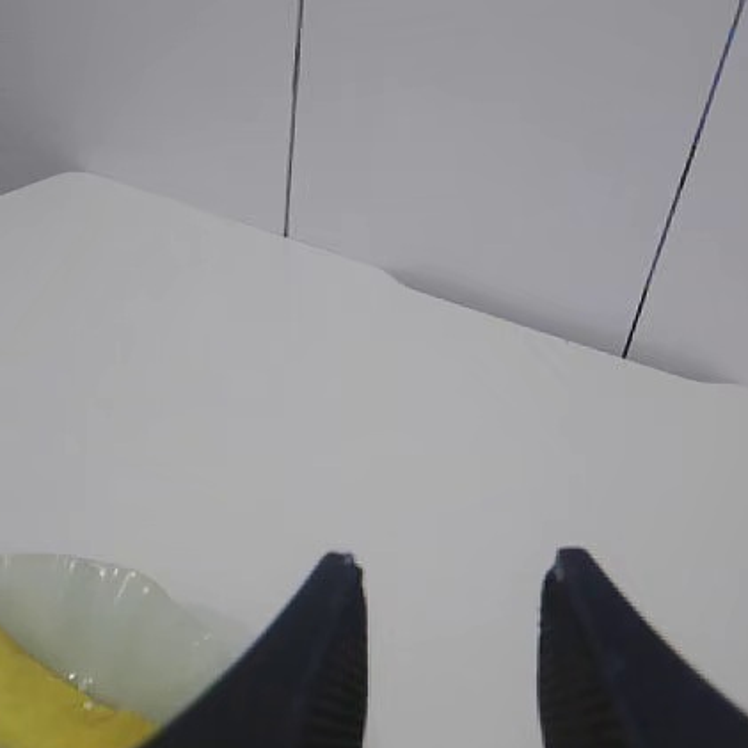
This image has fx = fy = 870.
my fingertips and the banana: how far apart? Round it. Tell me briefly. Around 38 centimeters to the banana.
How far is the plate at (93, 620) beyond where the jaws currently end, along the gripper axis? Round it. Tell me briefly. The plate: 29 centimeters.
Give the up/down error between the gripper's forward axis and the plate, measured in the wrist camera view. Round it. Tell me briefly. Estimate: 24 centimeters down.
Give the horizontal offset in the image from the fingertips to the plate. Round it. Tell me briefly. About 19 centimeters left, I think.
